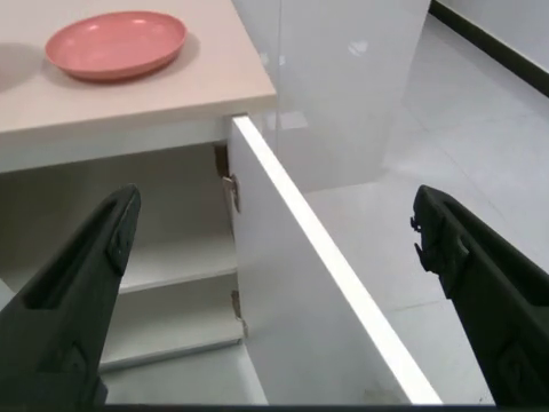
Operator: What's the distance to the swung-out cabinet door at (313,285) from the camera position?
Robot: 30.5cm
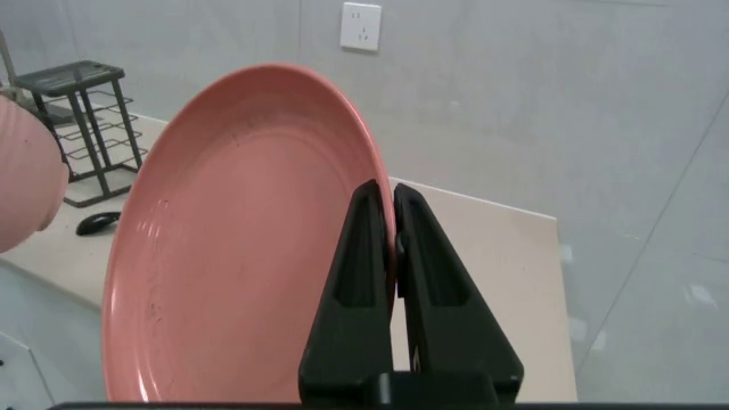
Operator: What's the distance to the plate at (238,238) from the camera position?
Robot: 16.9cm
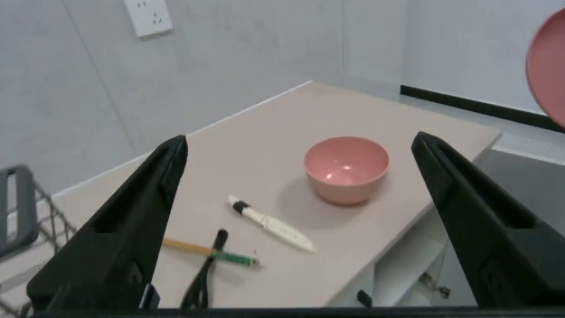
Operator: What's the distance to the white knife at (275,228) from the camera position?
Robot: 48.5cm
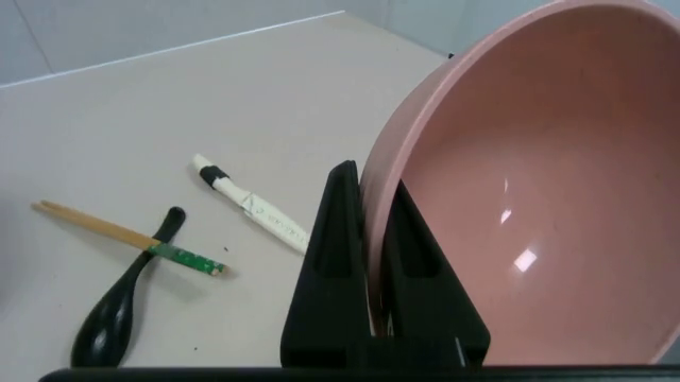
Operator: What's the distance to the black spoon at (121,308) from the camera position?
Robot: 26.9cm
